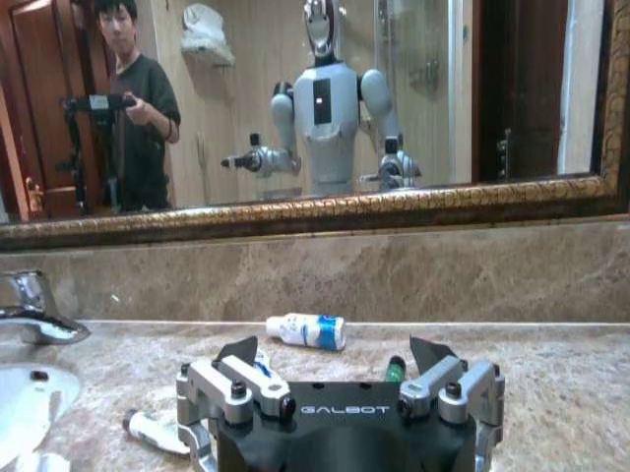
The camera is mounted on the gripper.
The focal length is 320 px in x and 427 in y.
3D dist the back tube seen at <307, 331> to the point at <455, 310> (centimeters): 25.5
